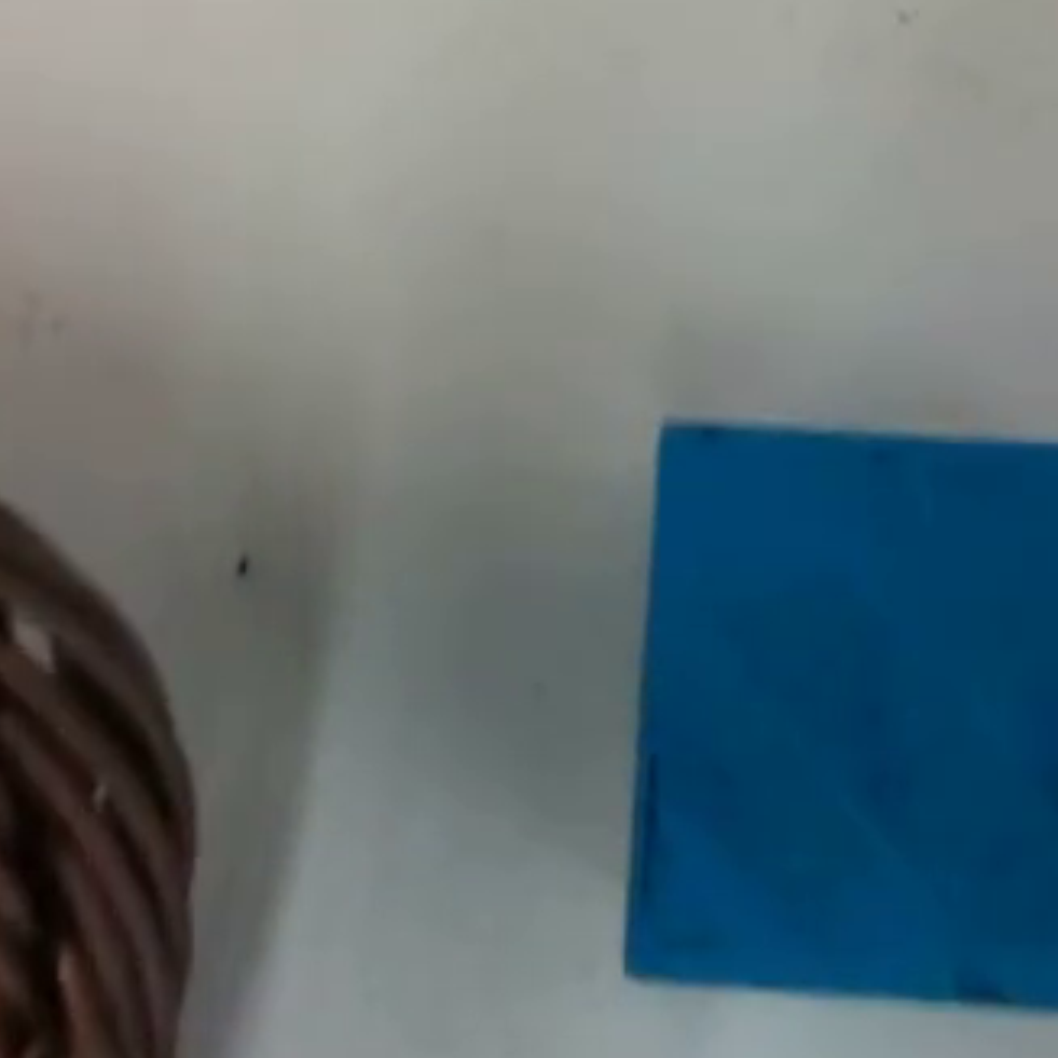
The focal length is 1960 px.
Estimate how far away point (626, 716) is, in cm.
22.5
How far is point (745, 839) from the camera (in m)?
0.17
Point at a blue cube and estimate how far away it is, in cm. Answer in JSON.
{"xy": [926, 651], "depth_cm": 17.4}
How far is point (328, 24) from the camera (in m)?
0.23
